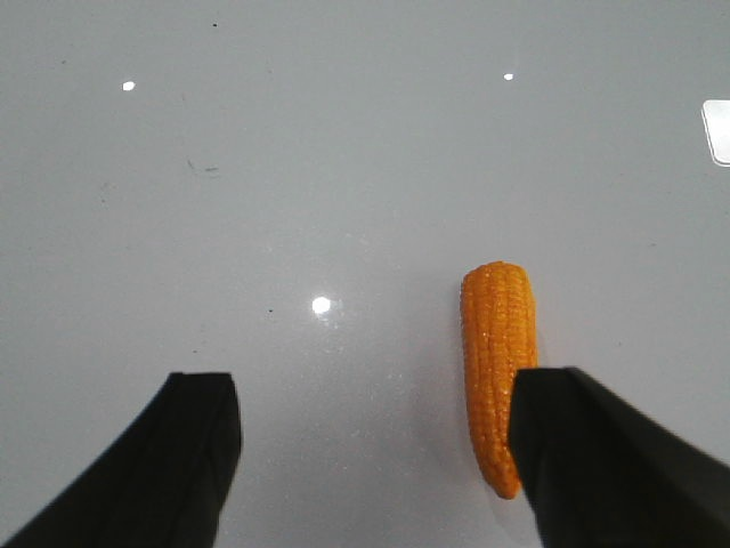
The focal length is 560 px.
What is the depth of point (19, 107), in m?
0.560
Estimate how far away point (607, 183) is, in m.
0.430
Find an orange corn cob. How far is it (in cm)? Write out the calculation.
Position in the image: (499, 365)
Edge pixels: (495, 261), (509, 499)
Size in the image = sqrt((509 - 495)^2 + (499 - 261)^2) = 238 px
Actual size ≈ 13.5 cm
Depth = focal length * actual size / size in the image = 560 * 13.5 / 238 = 31.8 cm
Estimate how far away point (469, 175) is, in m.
0.449
